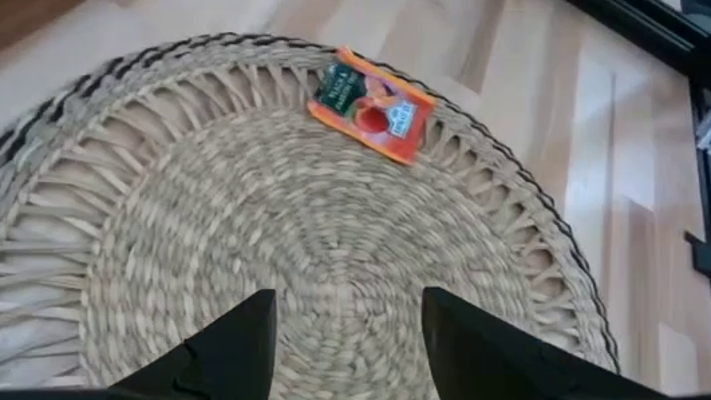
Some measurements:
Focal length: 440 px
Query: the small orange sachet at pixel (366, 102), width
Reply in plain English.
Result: It measures about 2.9 in.
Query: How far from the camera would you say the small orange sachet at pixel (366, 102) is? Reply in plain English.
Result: Estimated at 11.2 in.
